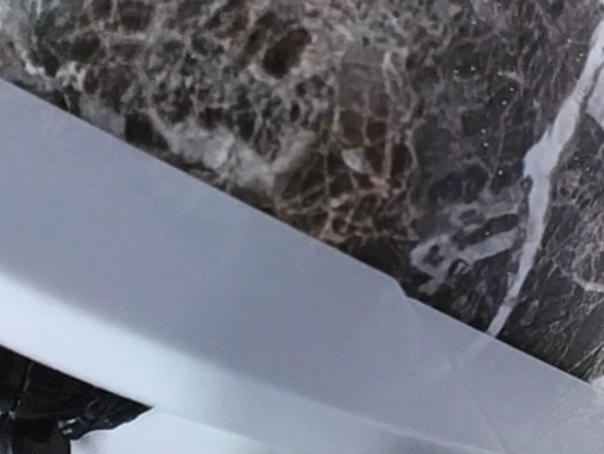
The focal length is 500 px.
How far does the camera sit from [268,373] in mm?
36

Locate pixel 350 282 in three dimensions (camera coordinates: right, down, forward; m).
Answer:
(0.007, 0.008, 0.067)

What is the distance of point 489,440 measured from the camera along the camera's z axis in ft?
0.149

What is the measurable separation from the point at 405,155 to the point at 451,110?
10 millimetres

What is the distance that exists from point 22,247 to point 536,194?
0.259 ft

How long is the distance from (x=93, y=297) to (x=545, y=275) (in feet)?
0.275

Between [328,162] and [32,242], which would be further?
[328,162]

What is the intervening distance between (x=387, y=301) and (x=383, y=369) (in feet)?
0.070

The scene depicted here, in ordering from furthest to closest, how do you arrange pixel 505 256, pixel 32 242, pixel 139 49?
pixel 505 256 > pixel 139 49 > pixel 32 242

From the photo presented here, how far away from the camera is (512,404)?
2.45 inches

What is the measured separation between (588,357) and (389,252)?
0.208 feet

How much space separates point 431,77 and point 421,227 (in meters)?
0.024

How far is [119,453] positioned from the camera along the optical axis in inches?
3.26

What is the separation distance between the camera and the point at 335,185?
74 mm

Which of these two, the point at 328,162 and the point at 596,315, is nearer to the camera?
the point at 328,162

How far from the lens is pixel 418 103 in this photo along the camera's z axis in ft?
0.233

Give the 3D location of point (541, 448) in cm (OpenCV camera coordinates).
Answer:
(3.0, 2.8, 5.3)

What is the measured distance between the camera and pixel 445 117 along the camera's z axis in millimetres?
73

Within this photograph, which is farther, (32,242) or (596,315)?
(596,315)

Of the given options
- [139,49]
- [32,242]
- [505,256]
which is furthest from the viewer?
[505,256]

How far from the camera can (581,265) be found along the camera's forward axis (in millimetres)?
89

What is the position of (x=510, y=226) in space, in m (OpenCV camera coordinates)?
(0.037, 0.000, 0.082)

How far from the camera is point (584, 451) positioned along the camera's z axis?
0.059 metres
